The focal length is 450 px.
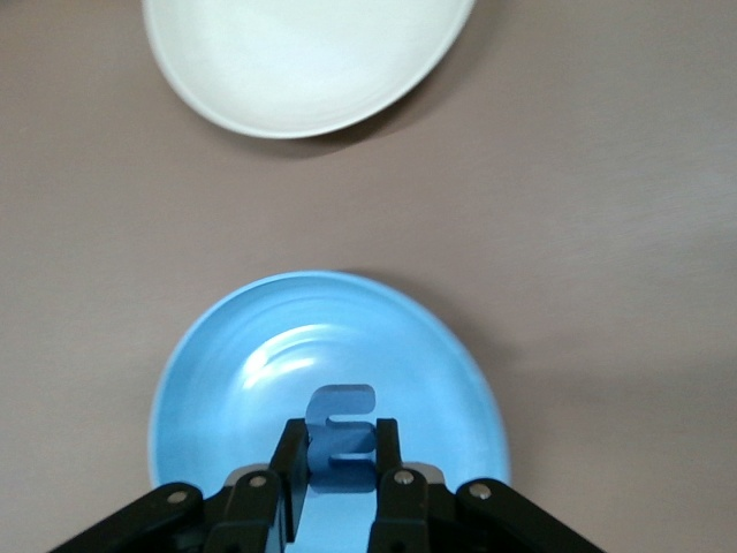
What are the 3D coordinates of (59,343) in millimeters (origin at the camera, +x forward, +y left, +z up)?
(315, 223, -47)

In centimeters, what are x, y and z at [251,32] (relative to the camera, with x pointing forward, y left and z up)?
(28.5, 7.7, 15.8)

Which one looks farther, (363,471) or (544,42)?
(544,42)

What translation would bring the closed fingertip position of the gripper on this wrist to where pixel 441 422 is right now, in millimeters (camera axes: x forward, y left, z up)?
(80, -49, -19)

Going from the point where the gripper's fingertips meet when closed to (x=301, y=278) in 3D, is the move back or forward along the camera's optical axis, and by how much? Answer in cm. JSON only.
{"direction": "forward", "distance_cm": 8.3}

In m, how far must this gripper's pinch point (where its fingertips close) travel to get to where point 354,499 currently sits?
0.111

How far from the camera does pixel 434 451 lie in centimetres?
24.4

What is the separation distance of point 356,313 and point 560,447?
13.0cm

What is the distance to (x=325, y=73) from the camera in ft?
0.893

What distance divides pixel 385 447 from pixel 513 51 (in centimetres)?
22.3

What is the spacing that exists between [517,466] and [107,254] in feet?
0.969

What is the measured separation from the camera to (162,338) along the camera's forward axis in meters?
0.295

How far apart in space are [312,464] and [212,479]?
0.542ft

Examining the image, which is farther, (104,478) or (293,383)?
(104,478)

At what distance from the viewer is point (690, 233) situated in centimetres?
22.3

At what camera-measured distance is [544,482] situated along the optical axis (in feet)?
0.770

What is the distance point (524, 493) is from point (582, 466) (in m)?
0.033

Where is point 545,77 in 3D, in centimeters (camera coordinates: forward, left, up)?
(24.2, -9.5, 11.0)

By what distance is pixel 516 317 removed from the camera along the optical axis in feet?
0.793

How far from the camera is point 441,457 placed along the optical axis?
243mm

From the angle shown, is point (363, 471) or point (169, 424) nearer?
point (363, 471)

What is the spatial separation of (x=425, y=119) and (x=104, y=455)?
0.306m

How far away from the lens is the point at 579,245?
0.235 meters

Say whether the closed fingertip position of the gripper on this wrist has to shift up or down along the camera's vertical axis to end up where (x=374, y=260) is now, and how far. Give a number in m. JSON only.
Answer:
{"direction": "up", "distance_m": 0.070}

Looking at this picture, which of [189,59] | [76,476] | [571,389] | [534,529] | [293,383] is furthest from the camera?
[76,476]

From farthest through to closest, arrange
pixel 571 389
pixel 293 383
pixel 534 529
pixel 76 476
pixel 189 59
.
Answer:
pixel 76 476
pixel 189 59
pixel 293 383
pixel 571 389
pixel 534 529

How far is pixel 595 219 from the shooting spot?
0.234 meters
